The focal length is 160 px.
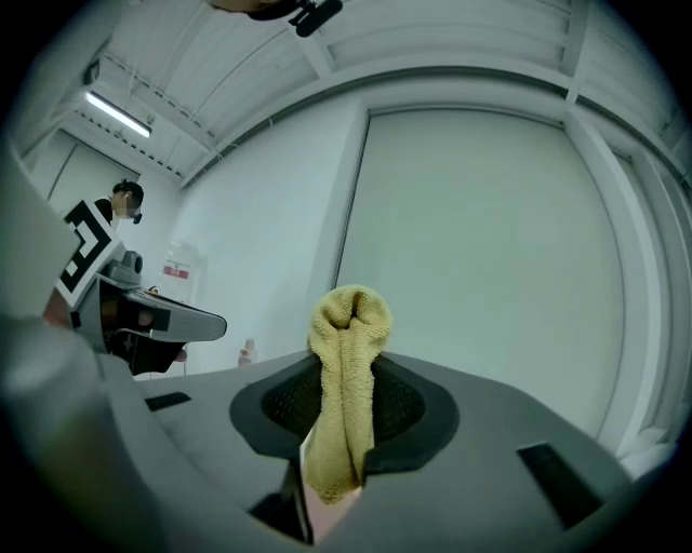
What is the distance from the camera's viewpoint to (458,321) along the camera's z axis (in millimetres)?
514

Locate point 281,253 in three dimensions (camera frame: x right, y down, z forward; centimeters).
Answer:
(-28.7, -9.2, 68.6)

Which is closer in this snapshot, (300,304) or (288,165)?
(300,304)

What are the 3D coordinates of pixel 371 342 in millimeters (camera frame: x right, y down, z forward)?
(14, 38, 86)

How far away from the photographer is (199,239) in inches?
47.76

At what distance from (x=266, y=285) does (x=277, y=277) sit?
0.245ft

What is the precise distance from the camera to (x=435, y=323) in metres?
0.544

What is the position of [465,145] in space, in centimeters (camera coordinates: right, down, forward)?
(64.9, -70.7, 63.6)

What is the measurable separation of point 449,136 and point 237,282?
145.1 cm

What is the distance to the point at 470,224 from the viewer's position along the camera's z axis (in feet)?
1.861

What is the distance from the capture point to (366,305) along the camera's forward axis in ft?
0.315

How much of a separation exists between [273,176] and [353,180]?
522 millimetres

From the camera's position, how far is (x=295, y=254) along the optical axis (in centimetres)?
64.9

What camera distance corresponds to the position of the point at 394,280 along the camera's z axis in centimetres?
63.7

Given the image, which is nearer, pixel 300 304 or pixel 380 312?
pixel 380 312

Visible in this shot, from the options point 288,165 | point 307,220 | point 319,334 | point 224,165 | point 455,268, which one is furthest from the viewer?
point 224,165

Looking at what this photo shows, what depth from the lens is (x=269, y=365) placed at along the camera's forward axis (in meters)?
0.077

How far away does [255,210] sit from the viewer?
0.875m

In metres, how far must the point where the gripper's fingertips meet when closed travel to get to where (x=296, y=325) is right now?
0.513

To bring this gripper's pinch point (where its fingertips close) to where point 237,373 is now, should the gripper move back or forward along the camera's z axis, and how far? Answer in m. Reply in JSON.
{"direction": "back", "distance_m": 0.044}

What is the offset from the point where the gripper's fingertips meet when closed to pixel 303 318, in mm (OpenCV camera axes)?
(-155, 110, 476)

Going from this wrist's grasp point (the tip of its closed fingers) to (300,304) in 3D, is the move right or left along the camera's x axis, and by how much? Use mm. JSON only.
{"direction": "left", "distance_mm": 166}

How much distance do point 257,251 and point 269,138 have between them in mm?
1170

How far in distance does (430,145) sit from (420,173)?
23.9 cm

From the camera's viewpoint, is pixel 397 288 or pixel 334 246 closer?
pixel 397 288

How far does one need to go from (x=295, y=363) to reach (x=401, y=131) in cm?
124.8

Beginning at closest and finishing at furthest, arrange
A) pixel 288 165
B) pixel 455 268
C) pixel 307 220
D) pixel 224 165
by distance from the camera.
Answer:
pixel 455 268
pixel 307 220
pixel 288 165
pixel 224 165
